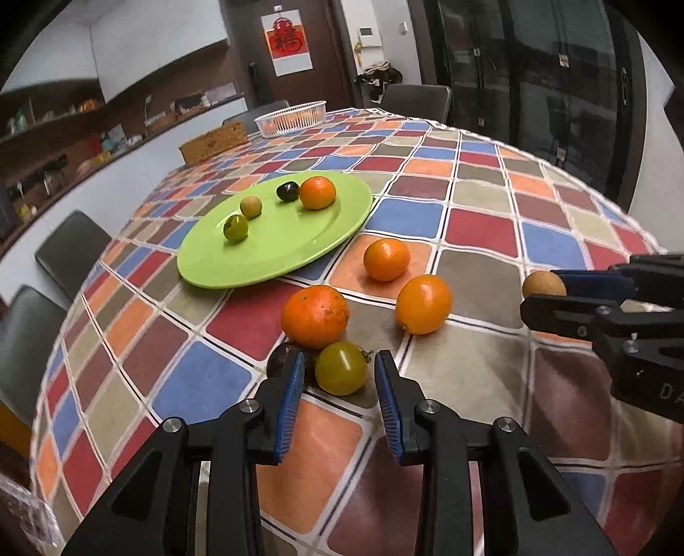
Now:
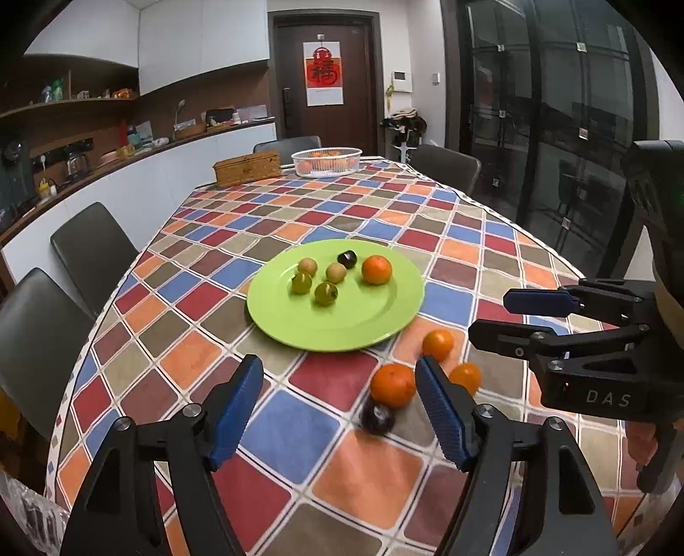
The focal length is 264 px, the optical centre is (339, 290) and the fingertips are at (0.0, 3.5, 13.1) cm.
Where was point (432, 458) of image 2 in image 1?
[377, 425]
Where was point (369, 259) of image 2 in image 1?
[306, 182]
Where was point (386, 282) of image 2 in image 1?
[330, 204]
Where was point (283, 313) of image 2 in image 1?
[208, 258]
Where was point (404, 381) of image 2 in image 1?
[321, 306]
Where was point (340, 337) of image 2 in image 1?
[260, 267]
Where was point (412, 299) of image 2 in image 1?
[356, 213]
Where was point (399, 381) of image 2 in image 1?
[314, 307]
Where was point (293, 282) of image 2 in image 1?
[226, 226]
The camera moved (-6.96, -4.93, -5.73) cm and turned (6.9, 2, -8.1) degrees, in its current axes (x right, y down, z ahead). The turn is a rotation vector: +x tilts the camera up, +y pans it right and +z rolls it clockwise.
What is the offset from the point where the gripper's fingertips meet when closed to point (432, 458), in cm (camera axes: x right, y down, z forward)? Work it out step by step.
In image 1: (377, 425)
Lens distortion: too large to triangulate
Estimated depth ≈ 17.0 cm
Right of the camera ≈ 7.4 cm
Down from the camera ≈ 13.4 cm
From the fingertips = (right, down, depth) - fingertips = (7.4, 13.4, 17.0) - (0.0, 3.5, 13.1) = (7.4, 9.9, 3.9) cm
Between the fingers? no
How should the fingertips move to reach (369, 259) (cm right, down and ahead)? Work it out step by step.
In image 1: (306, 182)
Lens distortion: small
Without the rotation = (306, 182) rotated by (-6.9, -2, 8.1) degrees = (311, 213)
Parallax in x = 311 - 369 = -58 px
Pixels from centre = 311 - 339 = -28 px
Depth = (focal length × move right - pixels from centre × move ahead) / parallax = (264 × (-6.96) - (-28) × (-5.73)) / (-58) = (-1837.44 - 160.44) / (-58) = -1997.88 / (-58) = 34.4 cm
Right of the camera = (x - centre x) × depth / focal length = (369 - 339) × 34.4 / 264 = 3.9 cm
Down from the camera = (y - centre y) × depth / focal length = (259 - 290) × 34.4 / 264 = -4.0 cm
From the fingertips = (right, down, depth) - fingertips = (3.9, -4.0, 34.4) - (0.0, 3.5, 13.1) = (3.9, -7.5, 21.3) cm
Between the fingers? no
